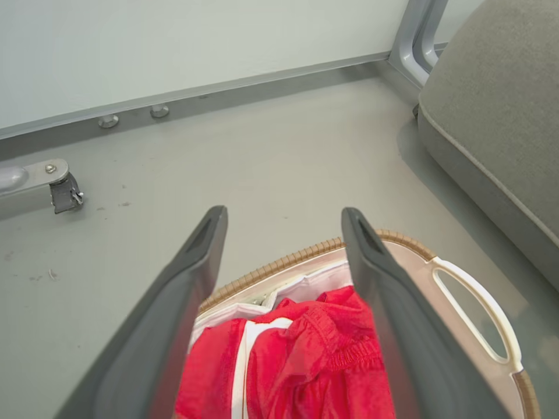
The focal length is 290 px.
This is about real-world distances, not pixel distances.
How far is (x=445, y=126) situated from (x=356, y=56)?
11.74 inches

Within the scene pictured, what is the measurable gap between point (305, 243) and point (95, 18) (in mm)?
454

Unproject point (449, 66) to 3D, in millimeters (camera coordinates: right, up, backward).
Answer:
(258, 218, -417)

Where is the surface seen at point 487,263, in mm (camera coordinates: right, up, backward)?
(342, -88, -463)

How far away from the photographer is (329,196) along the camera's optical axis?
1.681ft

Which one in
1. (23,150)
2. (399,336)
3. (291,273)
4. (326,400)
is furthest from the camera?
(23,150)

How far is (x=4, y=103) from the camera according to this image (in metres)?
0.414

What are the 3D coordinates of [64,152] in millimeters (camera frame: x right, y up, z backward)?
(-410, 110, -525)

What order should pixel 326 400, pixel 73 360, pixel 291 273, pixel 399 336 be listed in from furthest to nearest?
1. pixel 73 360
2. pixel 291 273
3. pixel 326 400
4. pixel 399 336

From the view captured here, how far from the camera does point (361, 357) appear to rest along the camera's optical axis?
0.833 feet

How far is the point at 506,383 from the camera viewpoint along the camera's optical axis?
0.246m

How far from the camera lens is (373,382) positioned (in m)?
0.224

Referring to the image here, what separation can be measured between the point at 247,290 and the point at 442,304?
0.656ft

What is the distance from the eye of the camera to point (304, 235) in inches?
18.40

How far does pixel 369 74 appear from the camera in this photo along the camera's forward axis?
2.402ft

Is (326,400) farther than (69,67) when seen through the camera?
No

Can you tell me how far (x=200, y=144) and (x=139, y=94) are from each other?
0.449 ft

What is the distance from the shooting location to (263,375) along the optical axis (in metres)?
0.227

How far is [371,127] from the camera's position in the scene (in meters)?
0.622

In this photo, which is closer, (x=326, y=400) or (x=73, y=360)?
(x=326, y=400)

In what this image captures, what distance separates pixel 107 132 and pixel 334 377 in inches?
23.12

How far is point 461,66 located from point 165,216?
507 mm

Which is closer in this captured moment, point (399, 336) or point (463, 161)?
point (399, 336)
